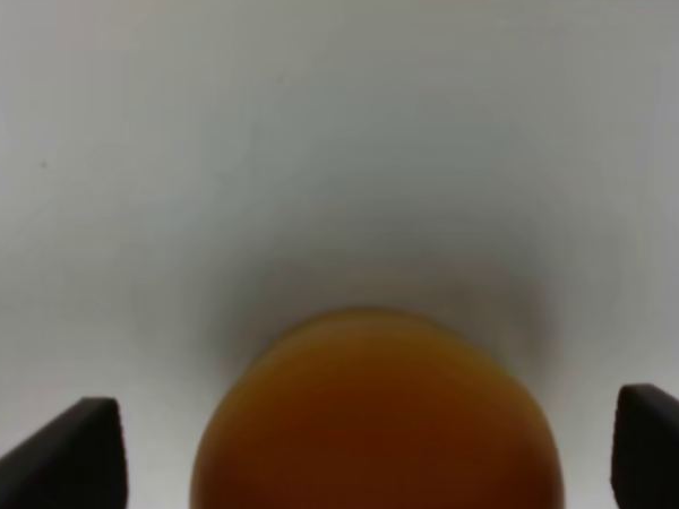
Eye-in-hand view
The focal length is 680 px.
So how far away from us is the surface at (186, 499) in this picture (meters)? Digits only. 0.156
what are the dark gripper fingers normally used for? grasping and holding objects
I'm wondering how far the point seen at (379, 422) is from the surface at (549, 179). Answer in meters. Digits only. 0.069
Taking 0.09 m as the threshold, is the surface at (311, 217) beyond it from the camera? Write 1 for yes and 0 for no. 1
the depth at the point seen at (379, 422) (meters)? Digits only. 0.108
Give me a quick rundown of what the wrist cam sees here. A blurry, rounded orange-brown object sits at the bottom centre against a plain greyish-white background. Dark gripper fingertips show in the two bottom corners, one on each side of it. There's a soft shadow just above the object.
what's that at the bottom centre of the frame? a blurry, rounded orange-brown object
